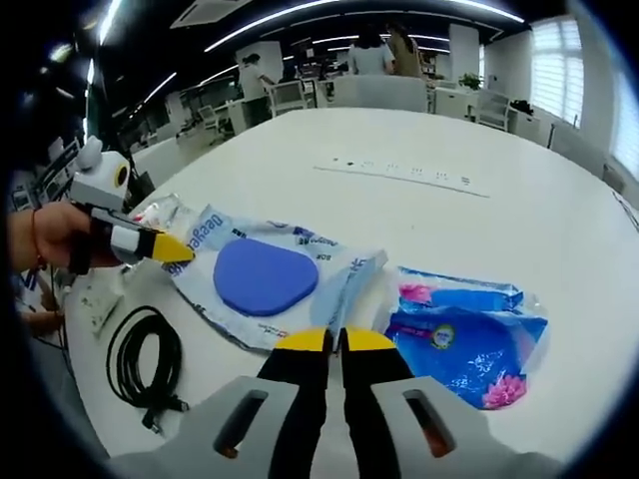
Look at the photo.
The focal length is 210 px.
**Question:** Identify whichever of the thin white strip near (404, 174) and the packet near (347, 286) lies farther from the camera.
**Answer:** the thin white strip

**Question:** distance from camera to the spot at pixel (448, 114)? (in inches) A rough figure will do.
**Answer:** 86 inches

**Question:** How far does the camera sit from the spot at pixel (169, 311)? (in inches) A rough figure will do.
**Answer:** 7 inches

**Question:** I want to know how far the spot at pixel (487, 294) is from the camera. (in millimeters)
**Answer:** 135 millimeters

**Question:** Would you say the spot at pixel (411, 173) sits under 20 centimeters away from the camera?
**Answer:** no

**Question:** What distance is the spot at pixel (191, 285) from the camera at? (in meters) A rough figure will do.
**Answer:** 0.18 meters

